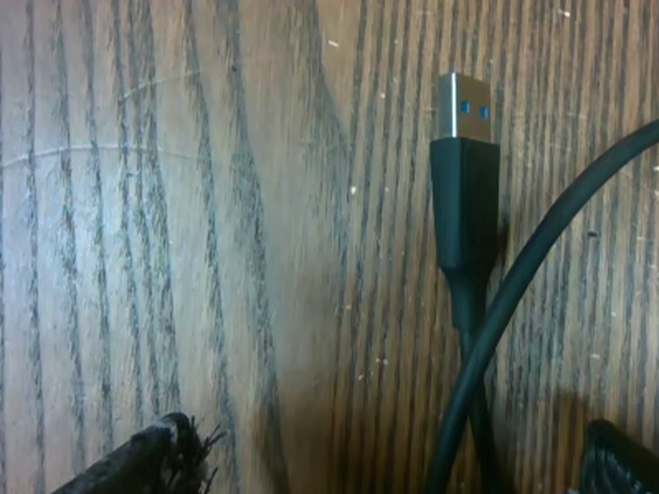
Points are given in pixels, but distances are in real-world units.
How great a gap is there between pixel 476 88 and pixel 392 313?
49 millimetres

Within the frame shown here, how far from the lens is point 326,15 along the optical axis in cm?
12.0

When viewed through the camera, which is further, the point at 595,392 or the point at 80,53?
the point at 80,53

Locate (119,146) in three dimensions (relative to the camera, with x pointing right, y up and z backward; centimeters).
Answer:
(-4.6, 2.2, -12.6)

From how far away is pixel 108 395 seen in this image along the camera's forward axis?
123 millimetres

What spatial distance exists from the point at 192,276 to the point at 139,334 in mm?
17

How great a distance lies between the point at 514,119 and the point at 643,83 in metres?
0.028

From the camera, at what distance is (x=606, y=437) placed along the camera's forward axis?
0.261 ft

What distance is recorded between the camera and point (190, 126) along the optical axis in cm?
12.3

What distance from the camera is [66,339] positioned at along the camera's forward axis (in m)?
0.125

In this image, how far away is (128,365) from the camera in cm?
12.2

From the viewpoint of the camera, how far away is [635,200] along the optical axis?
0.105m

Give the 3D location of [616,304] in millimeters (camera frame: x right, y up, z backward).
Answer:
(59, -12, -104)

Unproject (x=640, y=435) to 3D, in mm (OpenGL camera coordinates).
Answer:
(63, -38, -101)

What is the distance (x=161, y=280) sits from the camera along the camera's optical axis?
12.2 centimetres

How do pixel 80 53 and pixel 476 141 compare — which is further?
pixel 80 53

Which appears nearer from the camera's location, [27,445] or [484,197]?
[484,197]

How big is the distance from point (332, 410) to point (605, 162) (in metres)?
0.077

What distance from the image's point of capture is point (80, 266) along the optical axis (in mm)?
125

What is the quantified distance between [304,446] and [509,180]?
0.232 feet

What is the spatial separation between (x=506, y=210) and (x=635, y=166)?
2.9 centimetres
